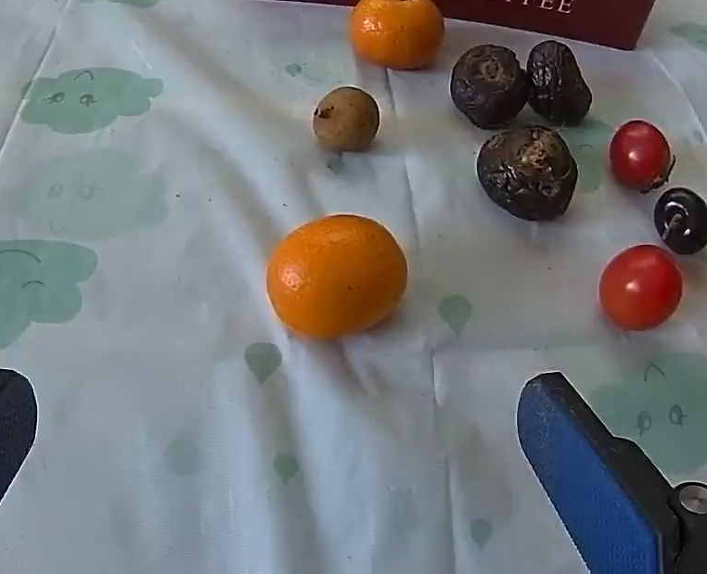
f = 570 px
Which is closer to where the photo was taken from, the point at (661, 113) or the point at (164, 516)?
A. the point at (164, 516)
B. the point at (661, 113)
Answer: A
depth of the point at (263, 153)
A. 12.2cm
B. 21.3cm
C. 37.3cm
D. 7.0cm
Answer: B
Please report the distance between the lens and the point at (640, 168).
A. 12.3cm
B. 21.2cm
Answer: B
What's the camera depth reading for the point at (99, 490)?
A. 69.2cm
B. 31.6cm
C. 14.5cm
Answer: C
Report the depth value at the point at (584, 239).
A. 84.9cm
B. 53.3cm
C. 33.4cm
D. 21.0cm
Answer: D
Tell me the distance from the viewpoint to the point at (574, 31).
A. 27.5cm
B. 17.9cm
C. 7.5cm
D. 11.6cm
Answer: A
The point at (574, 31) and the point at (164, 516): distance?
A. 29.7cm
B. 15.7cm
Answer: A
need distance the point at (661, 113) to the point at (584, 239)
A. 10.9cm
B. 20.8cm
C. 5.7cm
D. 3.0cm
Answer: A
